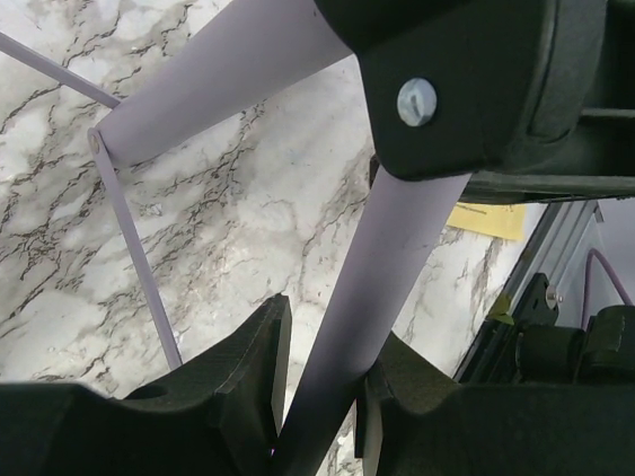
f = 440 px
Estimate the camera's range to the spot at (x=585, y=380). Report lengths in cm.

37.7 centimeters

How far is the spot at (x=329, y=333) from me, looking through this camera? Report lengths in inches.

3.3 inches

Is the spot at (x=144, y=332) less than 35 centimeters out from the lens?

yes

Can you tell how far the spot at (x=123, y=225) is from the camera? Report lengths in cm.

22.1 centimeters

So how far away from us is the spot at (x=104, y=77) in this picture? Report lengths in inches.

8.8 inches

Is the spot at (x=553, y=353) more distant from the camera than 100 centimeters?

no

